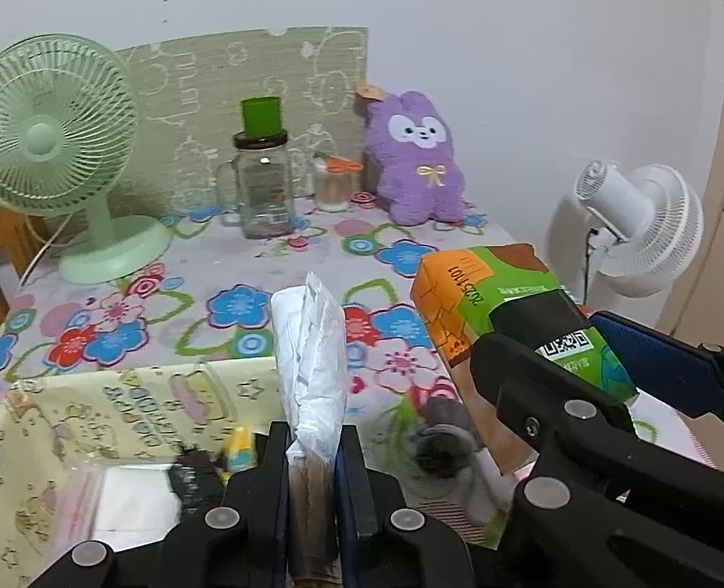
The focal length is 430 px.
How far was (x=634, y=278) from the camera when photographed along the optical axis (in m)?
0.704

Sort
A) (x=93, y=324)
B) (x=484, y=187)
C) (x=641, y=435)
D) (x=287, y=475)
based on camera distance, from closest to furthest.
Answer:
(x=287, y=475), (x=641, y=435), (x=93, y=324), (x=484, y=187)

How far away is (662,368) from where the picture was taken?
0.350ft

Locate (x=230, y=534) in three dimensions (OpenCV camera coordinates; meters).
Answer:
(-0.023, 0.044, 0.067)

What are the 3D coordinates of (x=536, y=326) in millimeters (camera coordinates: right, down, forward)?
(51, 9, 119)

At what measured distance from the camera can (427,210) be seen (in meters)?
0.611

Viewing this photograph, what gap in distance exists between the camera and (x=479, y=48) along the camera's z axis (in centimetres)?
64.3

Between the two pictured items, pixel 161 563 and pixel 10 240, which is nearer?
pixel 161 563

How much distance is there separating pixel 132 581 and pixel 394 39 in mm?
720

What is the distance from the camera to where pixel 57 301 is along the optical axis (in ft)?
1.449

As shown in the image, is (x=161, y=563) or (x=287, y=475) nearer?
(x=161, y=563)

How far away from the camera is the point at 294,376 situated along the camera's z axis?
11.0cm

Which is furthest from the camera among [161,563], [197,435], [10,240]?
[10,240]

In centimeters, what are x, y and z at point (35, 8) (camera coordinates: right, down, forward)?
(-45.2, -43.8, 38.6)

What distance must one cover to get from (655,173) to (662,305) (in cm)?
67.9

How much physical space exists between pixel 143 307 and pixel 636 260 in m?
0.821

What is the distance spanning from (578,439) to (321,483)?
57 mm

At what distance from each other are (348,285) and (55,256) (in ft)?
1.494

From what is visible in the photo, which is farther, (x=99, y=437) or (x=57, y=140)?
(x=57, y=140)

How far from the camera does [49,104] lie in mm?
314

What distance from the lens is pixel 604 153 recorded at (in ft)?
2.738

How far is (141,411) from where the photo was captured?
232 mm

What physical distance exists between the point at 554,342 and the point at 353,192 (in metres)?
0.635
